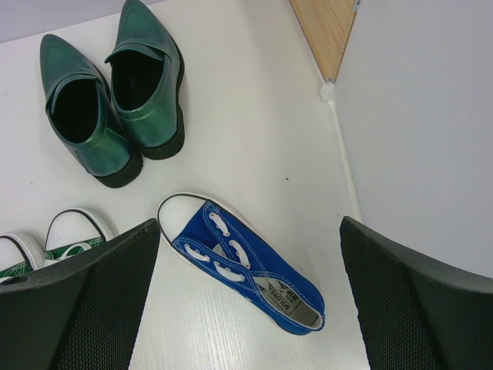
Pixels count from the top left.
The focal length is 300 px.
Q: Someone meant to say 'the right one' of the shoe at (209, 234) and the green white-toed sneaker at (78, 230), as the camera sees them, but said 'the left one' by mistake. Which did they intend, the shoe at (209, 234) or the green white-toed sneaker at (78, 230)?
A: the shoe
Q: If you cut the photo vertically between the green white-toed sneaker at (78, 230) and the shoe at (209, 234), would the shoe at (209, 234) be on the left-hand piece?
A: no
